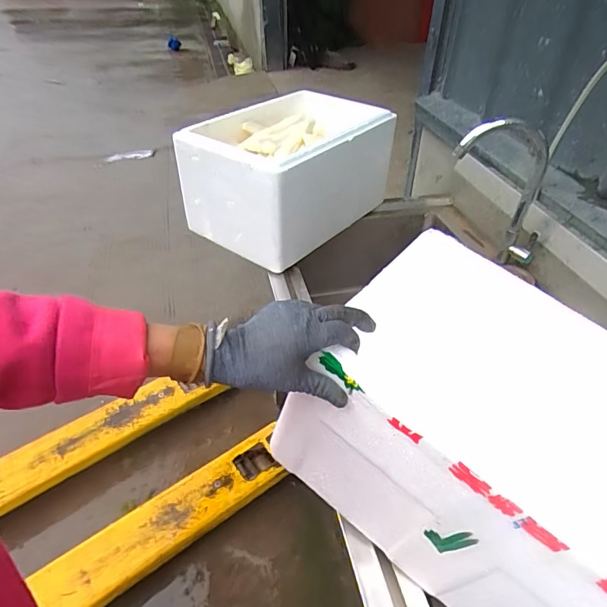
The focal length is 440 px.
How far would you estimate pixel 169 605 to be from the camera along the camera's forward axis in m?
1.095

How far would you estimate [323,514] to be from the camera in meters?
1.231

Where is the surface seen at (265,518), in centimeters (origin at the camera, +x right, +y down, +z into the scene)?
(-10.7, 61.0, 125.2)

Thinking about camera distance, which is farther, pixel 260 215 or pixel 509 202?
pixel 509 202

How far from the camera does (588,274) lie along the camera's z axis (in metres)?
0.829

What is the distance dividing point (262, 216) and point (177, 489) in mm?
795

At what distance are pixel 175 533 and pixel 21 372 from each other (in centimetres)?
95.7

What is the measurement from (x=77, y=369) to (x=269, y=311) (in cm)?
16.4

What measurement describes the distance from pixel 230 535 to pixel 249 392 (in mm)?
431

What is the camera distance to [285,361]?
0.382 meters

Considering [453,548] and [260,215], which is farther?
[260,215]

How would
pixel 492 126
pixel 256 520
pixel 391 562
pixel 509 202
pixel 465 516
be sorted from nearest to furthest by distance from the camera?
1. pixel 465 516
2. pixel 391 562
3. pixel 492 126
4. pixel 509 202
5. pixel 256 520

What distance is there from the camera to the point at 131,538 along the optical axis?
1.106 metres

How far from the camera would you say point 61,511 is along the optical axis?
1236 mm

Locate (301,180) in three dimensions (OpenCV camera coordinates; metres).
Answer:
(-0.005, -0.233, 0.840)

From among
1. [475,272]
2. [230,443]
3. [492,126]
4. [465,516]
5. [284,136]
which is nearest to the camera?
[465,516]

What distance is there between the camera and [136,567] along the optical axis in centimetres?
106.5

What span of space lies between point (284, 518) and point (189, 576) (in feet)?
0.924

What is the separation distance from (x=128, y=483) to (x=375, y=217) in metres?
1.044

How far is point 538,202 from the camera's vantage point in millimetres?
939

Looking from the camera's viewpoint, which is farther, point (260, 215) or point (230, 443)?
point (230, 443)

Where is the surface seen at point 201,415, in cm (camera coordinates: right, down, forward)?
(-34.1, 37.3, 147.7)

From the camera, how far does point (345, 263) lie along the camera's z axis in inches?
40.79
